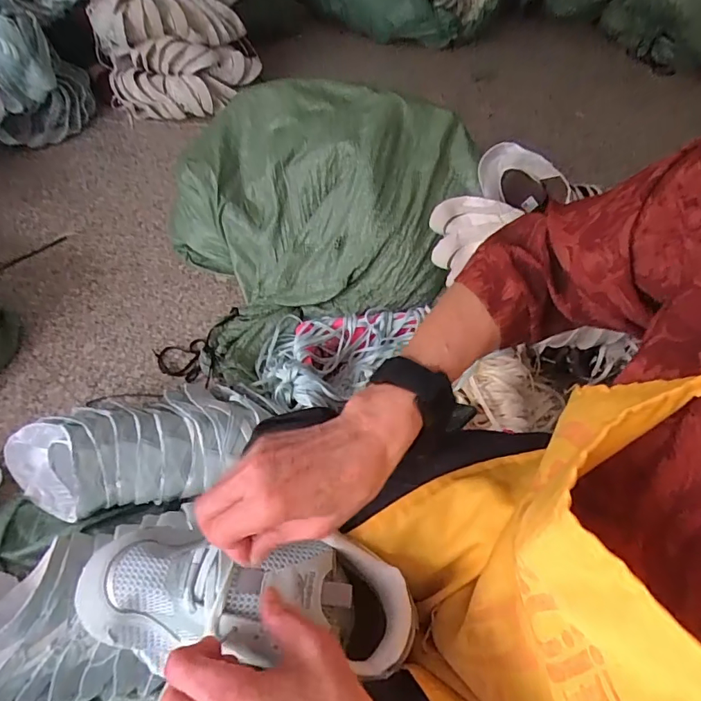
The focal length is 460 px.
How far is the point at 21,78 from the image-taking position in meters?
1.376

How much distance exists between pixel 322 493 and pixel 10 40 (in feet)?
5.623

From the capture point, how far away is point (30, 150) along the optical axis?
1.454 m

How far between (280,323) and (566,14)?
42.18 inches

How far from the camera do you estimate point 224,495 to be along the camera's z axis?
303 mm

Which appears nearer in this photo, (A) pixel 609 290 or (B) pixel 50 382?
(A) pixel 609 290

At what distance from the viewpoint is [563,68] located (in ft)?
4.250

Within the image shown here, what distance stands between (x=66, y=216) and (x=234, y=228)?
591mm

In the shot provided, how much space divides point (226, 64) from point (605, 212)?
1233mm

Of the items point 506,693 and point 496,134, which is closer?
point 506,693

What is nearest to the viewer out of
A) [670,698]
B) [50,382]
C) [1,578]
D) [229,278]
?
[670,698]

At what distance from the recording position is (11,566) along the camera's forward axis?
695 millimetres

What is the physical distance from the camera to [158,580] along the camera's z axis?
0.335 m

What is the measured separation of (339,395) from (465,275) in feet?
1.556

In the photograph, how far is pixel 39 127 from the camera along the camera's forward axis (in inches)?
57.39

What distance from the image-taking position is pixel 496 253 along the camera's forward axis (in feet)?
1.145

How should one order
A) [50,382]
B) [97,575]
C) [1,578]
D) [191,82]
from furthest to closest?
1. [191,82]
2. [50,382]
3. [1,578]
4. [97,575]

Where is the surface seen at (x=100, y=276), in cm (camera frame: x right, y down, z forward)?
(-59.4, -17.7, 108.8)

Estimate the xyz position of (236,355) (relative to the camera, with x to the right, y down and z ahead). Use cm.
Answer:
(-23.3, 1.1, 93.6)

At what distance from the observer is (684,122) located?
4.592ft

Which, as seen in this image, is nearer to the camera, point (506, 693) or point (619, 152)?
point (506, 693)

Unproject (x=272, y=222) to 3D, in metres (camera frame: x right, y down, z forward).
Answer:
(-0.159, -0.261, 0.932)

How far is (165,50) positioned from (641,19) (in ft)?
4.290
